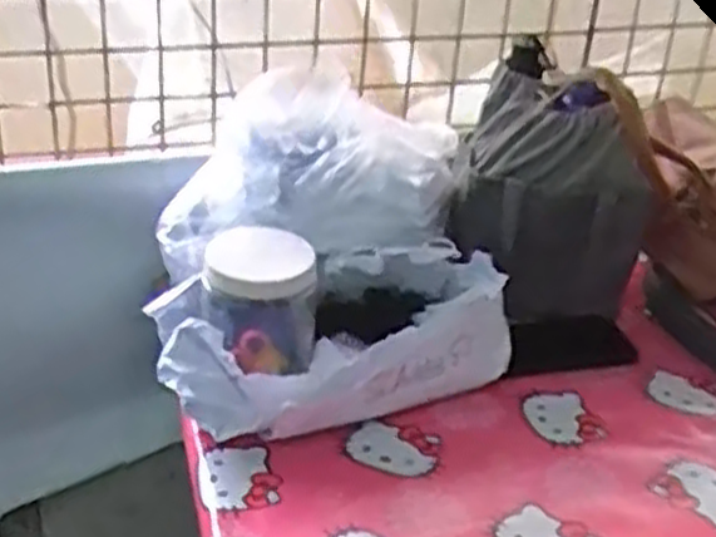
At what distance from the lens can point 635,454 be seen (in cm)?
89.7

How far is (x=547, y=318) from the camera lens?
1039 mm

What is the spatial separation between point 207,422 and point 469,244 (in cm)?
32.6

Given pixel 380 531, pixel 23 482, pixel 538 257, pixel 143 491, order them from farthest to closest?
pixel 143 491
pixel 23 482
pixel 538 257
pixel 380 531

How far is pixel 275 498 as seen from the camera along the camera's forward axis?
800 mm

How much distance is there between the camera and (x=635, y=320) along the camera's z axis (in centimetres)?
108.2

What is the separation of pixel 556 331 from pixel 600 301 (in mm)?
67

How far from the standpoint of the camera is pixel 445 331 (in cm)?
89.1

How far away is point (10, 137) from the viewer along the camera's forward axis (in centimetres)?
100.0

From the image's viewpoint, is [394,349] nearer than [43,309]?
Yes

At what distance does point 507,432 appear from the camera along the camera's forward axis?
908mm

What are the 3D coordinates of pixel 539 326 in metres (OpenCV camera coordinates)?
(0.191, 0.061, 1.030)

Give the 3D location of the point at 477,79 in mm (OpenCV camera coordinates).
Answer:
(136, -216, 1118)

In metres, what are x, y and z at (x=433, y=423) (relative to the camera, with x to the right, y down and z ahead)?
(0.070, 0.143, 0.902)

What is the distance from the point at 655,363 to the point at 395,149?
35.8 centimetres

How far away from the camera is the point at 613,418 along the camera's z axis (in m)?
0.945

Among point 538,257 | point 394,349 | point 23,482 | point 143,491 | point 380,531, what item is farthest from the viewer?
point 143,491

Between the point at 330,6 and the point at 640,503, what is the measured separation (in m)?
0.588

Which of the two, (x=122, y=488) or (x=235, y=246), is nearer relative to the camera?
(x=235, y=246)

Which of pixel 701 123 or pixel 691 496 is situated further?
pixel 701 123

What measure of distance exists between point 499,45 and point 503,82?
0.087 meters

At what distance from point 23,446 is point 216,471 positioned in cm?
37.1

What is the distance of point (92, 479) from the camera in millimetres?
1149
